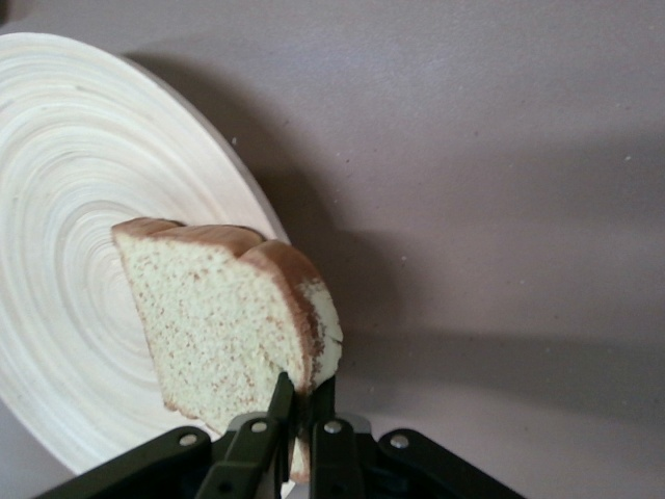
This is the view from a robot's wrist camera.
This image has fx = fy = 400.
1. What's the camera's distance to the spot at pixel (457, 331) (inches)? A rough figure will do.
Somewhere near 7 inches.
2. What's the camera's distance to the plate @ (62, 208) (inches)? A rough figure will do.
Somewhere near 10 inches.
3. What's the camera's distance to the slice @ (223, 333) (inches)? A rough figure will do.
Somewhere near 7 inches.
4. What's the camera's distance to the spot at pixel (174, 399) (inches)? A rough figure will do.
Somewhere near 9 inches.
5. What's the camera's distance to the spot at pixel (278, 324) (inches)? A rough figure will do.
Somewhere near 6 inches.
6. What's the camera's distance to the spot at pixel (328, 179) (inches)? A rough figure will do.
Somewhere near 7 inches.
